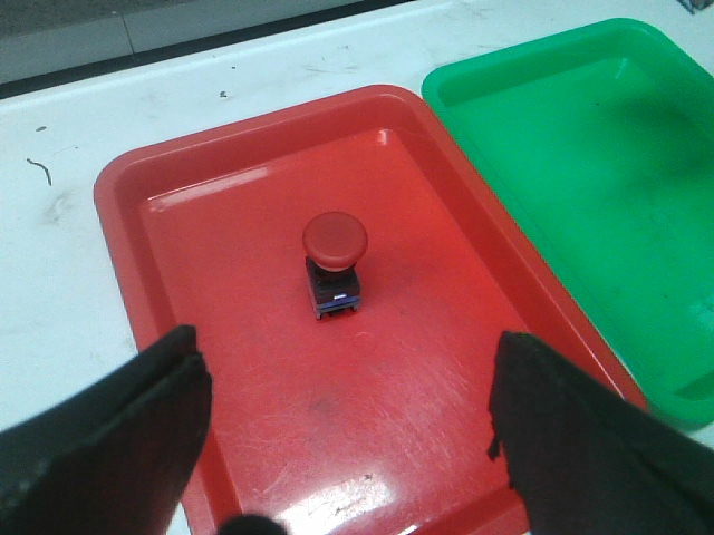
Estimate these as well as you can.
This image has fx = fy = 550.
**farther from camera: point (x=147, y=19) than point (x=185, y=431)?**
yes

**What's the depth of point (x=119, y=137) in this frame?**
roughly 44.8 cm

**What distance separates point (x=187, y=353) from point (x=30, y=44)?**
roughly 45.4 cm

**How far are point (x=659, y=505) and point (x=291, y=476) from each other?**
roughly 27.6 cm

**From the camera, how far is point (x=30, y=44)?**
roughly 44.3 cm

**Which is farther away in this picture, point (x=187, y=353) or point (x=291, y=476)?**
point (x=291, y=476)

**Camera-to-point (x=659, y=505) range?**
roughly 6.6 cm

